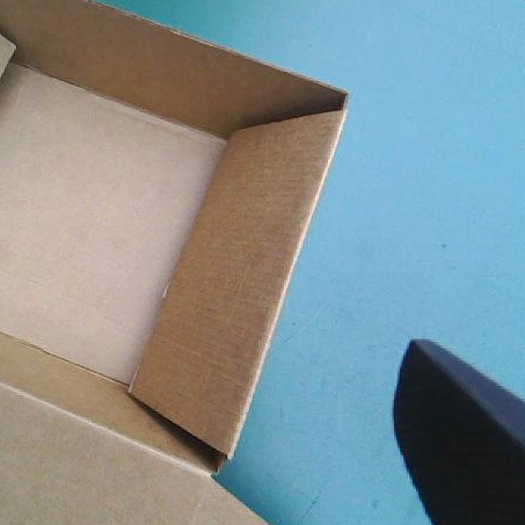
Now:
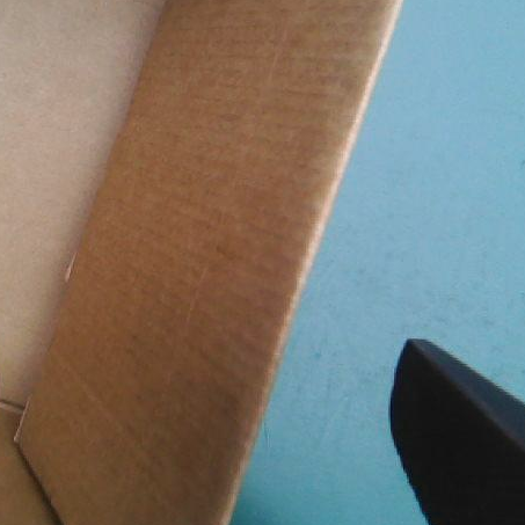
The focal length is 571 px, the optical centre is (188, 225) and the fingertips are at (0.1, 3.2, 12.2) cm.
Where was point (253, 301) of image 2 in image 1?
[272, 273]
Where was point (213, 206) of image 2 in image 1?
[252, 237]
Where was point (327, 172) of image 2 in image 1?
[306, 211]
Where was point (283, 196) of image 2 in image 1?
[286, 224]
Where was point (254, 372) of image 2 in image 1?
[272, 302]
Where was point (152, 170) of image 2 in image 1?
[218, 228]
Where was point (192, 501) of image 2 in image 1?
[242, 368]
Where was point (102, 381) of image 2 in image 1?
[189, 337]
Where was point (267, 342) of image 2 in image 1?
[278, 288]
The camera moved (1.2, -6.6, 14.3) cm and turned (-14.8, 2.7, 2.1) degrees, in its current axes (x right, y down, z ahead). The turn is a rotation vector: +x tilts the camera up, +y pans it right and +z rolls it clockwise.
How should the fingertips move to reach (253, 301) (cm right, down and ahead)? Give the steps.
In image 1: (272, 273)
Lens distortion: small
Without the rotation = (272, 273) rotated by (14.8, -2.7, -2.1) degrees = (244, 122)
Parallax in y = 122 - 301 = -179 px
Pixels from centre = 122 - 225 = -103 px
Depth = (focal length * move down - pixels from centre * move ahead) / parallax = (571 * (-6.6) - (-103) * 14.3) / (-179) = (-3768.6 - (-1472.9)) / (-179) = -2295.7 / (-179) = 12.8 cm
Right of the camera = (x - centre x) * depth / focal length = (253 - 188) * 12.8 / 571 = 1.5 cm
Down from the camera = (y - centre y) * depth / focal length = (301 - 225) * 12.8 / 571 = 1.7 cm
Offset = (right, down, depth) - fingertips = (1.5, 1.7, 12.8) - (0.1, 3.2, 12.2) = (1.4, -1.5, 0.6) cm
Between the fingers? maybe
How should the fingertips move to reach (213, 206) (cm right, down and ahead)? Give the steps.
In image 1: (252, 237)
Lens distortion: small
Without the rotation = (252, 237) rotated by (14.8, -2.7, -2.1) degrees = (224, 85)
Parallax in y = 85 - 206 = -121 px
Pixels from centre = 85 - 225 = -140 px
Depth = (focal length * move down - pixels from centre * move ahead) / parallax = (571 * (-6.6) - (-140) * 14.3) / (-121) = (-3768.6 - (-2002)) / (-121) = -1766.6 / (-121) = 14.6 cm
Right of the camera = (x - centre x) * depth / focal length = (213 - 188) * 14.6 / 571 = 0.6 cm
Down from the camera = (y - centre y) * depth / focal length = (206 - 225) * 14.6 / 571 = -0.5 cm
Offset = (right, down, depth) - fingertips = (0.6, -0.5, 14.6) - (0.1, 3.2, 12.2) = (0.5, -3.7, 2.4) cm
Between the fingers? no
